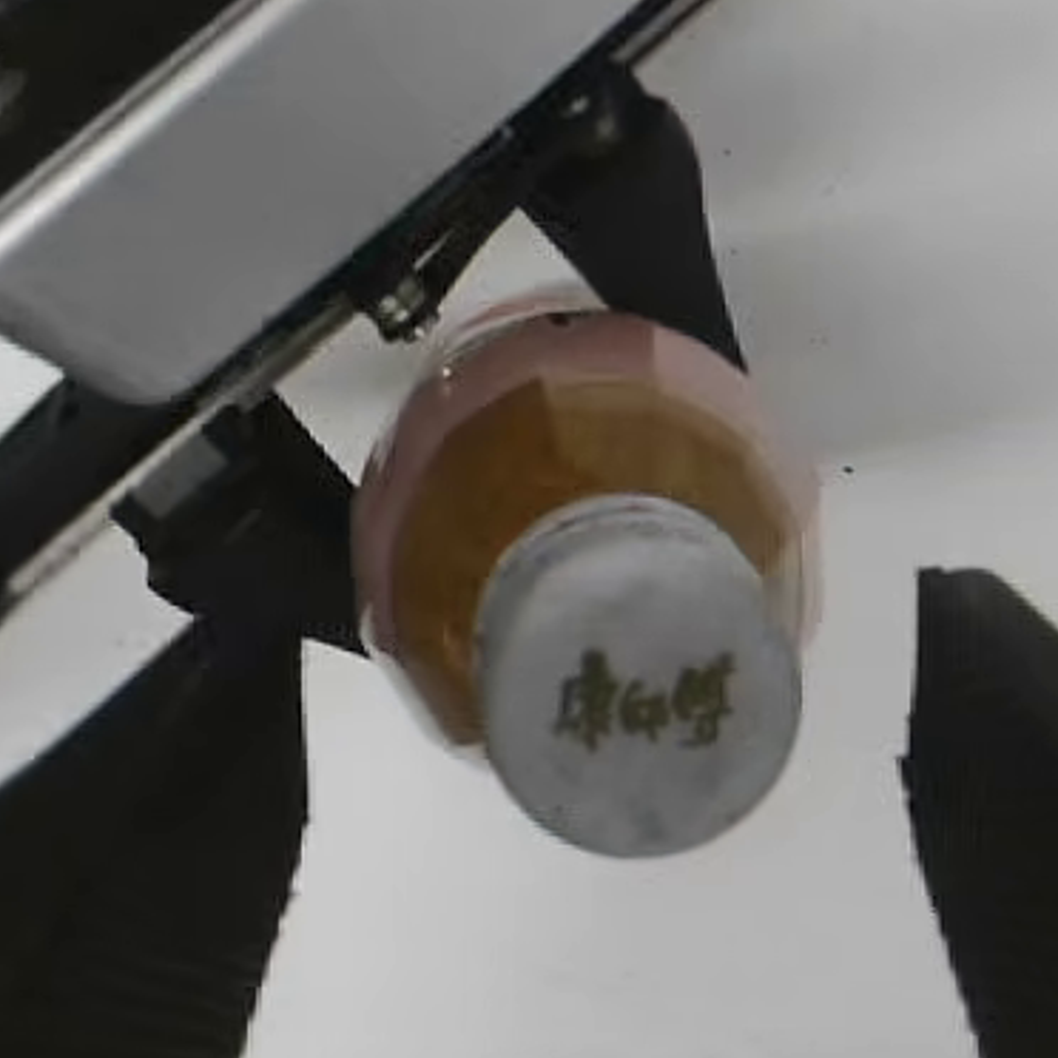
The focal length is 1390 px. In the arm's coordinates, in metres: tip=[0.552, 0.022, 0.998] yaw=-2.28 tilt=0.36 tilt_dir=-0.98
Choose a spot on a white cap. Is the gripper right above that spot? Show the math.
White cap: at (641, 678)
Going straight down, the gripper lands at: (618, 681)
Error right in the picture ≈ -0.001 m
Error up in the picture ≈ 0.006 m
Picture right, in the arm's axes = (cos(yaw), sin(yaw)) = (cos(-2.28), sin(-2.28)) = (-0.651, -0.759)
Picture up, in the arm's axes = (-sin(yaw), cos(yaw)) = (0.759, -0.651)
Move = error right × picture right + error up × picture up = -0.001 × (-0.651, -0.759) + 0.006 × (0.759, -0.651) = (0.005, -0.003) m
Goal = tip + move = (0.552, 0.022) + (0.005, -0.003) = (0.557, 0.019) m
Distance to move = √(0.005² + (-0.003)²) = 0.006 m
Lined up (within 0.02 m)? 0.006 < 0.02, so yes
